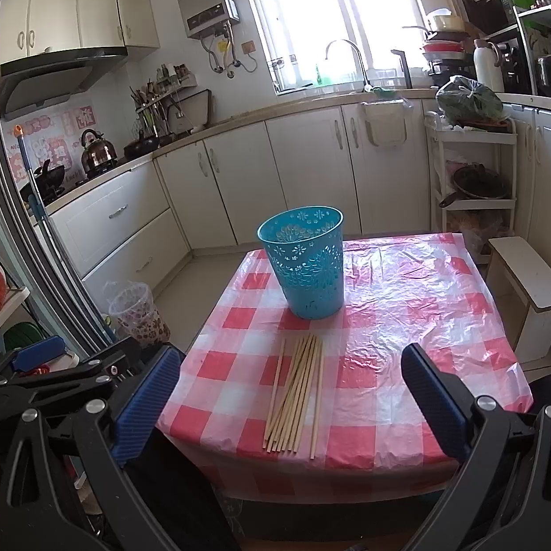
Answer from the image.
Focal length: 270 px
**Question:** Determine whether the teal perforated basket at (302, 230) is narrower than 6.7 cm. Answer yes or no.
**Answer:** No

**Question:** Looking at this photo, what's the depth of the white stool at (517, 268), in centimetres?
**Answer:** It's roughly 62 cm from the lens.

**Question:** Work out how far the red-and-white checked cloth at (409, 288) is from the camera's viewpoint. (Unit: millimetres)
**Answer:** It's about 456 mm away.

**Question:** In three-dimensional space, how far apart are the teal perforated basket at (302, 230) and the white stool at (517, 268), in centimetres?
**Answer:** About 69 cm, straight-line.

